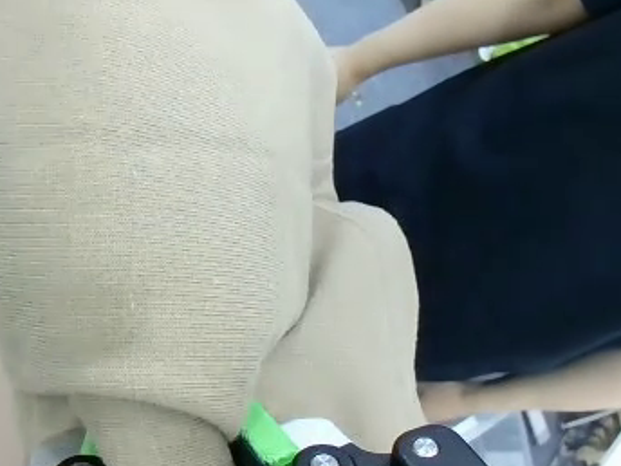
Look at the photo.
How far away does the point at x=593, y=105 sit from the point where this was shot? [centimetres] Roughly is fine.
49 centimetres
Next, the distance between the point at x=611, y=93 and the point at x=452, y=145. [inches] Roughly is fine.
6 inches
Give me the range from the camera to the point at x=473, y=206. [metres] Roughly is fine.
0.56 metres
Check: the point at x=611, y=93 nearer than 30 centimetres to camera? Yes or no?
no
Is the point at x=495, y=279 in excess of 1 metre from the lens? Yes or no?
no
